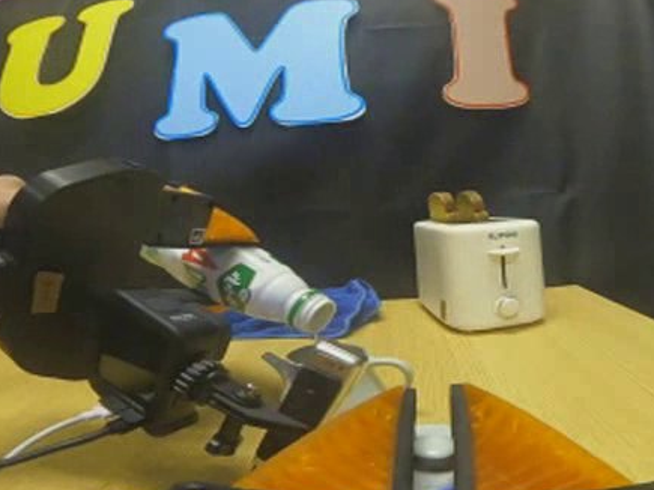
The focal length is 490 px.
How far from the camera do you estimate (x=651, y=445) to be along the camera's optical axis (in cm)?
22.2

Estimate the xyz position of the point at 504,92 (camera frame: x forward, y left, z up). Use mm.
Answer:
(740, -299, 297)

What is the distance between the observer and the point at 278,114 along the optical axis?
789 millimetres

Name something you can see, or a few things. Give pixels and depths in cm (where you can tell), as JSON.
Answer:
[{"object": "teapot lid", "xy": [430, 444]}, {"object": "water bottle", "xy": [257, 287]}, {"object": "toaster", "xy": [480, 274], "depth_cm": 53.8}]

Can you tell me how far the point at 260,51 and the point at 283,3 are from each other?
126 millimetres

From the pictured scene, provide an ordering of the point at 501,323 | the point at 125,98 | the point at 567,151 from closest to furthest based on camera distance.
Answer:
the point at 501,323 → the point at 567,151 → the point at 125,98

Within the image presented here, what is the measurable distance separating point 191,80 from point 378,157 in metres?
0.386

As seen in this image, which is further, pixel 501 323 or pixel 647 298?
pixel 647 298

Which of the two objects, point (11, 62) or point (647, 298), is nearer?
point (647, 298)

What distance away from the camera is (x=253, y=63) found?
0.797 m

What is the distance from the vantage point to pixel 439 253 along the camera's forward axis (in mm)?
588

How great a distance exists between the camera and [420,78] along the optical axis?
754 mm

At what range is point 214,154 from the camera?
2.663ft

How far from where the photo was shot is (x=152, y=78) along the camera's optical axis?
83.0 cm

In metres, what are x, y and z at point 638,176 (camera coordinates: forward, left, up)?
(0.656, -0.505, 0.123)

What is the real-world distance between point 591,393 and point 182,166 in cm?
74.4

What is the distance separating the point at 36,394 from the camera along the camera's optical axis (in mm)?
397

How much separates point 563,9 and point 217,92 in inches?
26.35
